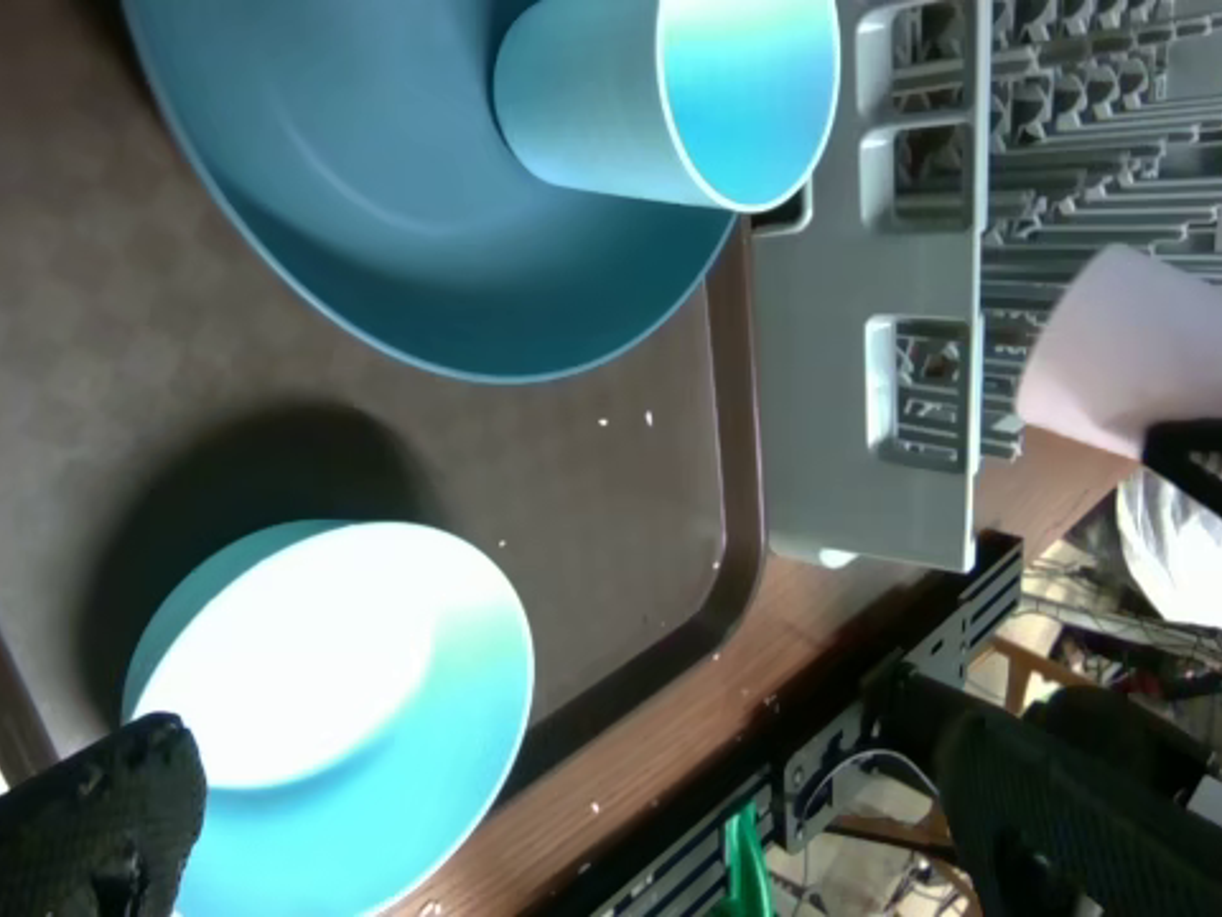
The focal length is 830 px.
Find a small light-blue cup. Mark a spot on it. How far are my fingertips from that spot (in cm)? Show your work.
Where the fingertips would meet: at (555, 752), depth ≈ 9.5 cm
Small light-blue cup: at (663, 92), depth ≈ 19.5 cm
Forward = object depth - fingertip depth = 19.5 - 9.5 = 10.0 cm
Right of the fingertips ≈ 2.5 cm
Down from the fingertips ≈ -12.1 cm
Total distance = sqrt(forward^2 + right^2 + down^2) = sqrt(10.0^2 + 2.5^2 + (-12.1)^2) = 15.9 cm
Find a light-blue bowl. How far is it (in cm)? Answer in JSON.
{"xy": [288, 857], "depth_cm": 24.8}
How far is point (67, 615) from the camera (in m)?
0.214
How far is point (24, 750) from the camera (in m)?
0.214
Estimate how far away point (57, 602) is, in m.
0.212
